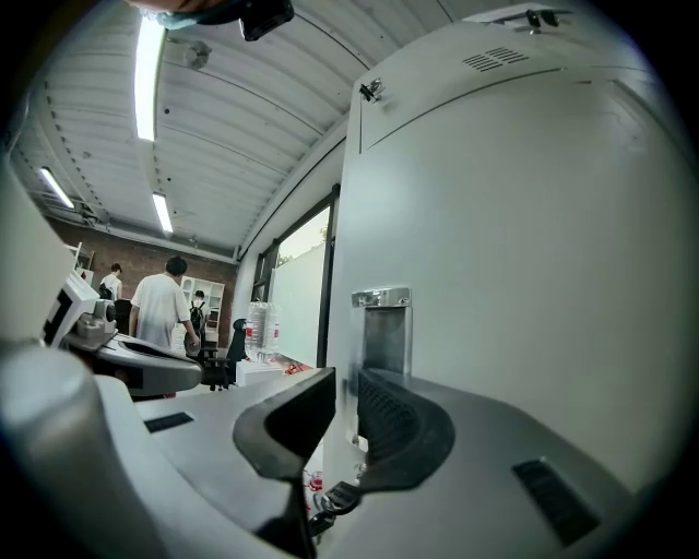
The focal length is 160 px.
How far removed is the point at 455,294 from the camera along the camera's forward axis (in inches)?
3.36

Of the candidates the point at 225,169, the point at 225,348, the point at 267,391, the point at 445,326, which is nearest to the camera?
the point at 267,391

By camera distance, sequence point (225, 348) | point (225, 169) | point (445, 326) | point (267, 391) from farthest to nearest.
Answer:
1. point (225, 348)
2. point (225, 169)
3. point (445, 326)
4. point (267, 391)

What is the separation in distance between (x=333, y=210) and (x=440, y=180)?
1.53m

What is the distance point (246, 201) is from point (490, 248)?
278.2cm

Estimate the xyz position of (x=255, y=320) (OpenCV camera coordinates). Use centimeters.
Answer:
(-66.3, 27.4, 105.4)

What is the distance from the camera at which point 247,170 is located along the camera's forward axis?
156.2cm

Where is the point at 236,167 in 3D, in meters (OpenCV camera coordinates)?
(-1.322, -1.337, 1.484)

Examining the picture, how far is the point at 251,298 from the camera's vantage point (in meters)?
3.07

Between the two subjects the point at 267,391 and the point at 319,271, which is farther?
the point at 319,271

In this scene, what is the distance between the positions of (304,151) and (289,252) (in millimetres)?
1313

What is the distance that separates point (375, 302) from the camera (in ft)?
0.36

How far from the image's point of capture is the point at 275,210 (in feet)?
6.80

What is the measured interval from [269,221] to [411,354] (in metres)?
2.68

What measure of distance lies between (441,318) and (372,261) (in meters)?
0.06

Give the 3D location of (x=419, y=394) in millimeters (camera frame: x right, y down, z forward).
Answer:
(31, 50, 61)

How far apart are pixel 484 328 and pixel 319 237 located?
5.864 ft

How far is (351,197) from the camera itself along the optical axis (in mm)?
154

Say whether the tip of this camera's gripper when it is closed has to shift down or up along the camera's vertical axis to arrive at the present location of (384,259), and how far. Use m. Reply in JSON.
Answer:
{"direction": "up", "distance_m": 0.069}

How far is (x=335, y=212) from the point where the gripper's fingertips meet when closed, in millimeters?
1539

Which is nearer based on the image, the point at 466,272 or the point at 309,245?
the point at 466,272

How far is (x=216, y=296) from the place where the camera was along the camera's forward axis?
3202 millimetres

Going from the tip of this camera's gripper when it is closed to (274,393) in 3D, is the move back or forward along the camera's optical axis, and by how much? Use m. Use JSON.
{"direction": "back", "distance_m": 0.043}

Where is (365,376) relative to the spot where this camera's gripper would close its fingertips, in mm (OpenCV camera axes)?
(17, 5, -14)

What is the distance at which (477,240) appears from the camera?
0.08 m

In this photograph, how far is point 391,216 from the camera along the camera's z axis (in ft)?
0.40
